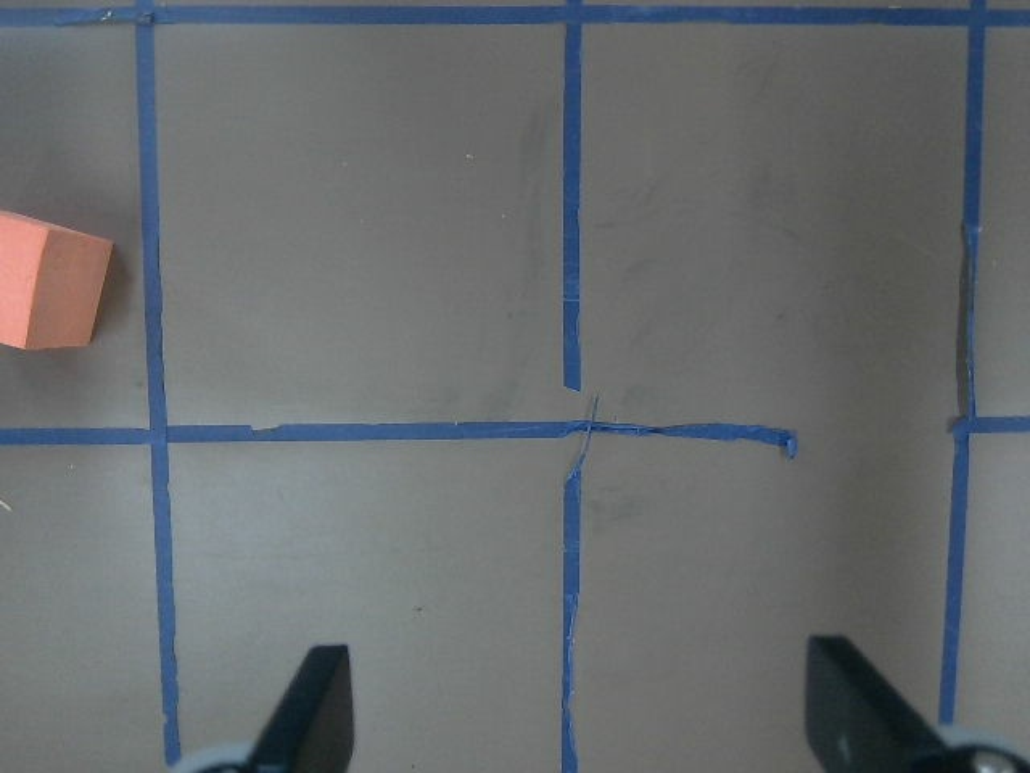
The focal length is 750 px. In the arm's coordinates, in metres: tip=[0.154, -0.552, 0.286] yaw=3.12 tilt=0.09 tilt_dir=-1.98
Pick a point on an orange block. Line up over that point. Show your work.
Orange block: at (52, 264)
Spot straight below the gripper: (527, 476)
Gap right in the picture ≈ -0.245 m
Gap up in the picture ≈ 0.122 m
Picture right, in the arm's axes = (cos(yaw), sin(yaw)) = (cos(3.12), sin(3.12)) = (-1.000, 0.022)
Picture up, in the arm's axes = (-sin(yaw), cos(yaw)) = (-0.022, -1.000)
Move = gap right · picture right + gap up · picture up = -0.245 · (-1.000, 0.022) + 0.122 · (-0.022, -1.000) = (0.242, -0.127) m
Target = tip + move = (0.154, -0.552) + (0.242, -0.127) = (0.396, -0.679) m
Distance to move = √(0.242² + (-0.127)²) = 0.273 m
Lined up already (within 0.02 m)? 0.273 ≥ 0.02, so no
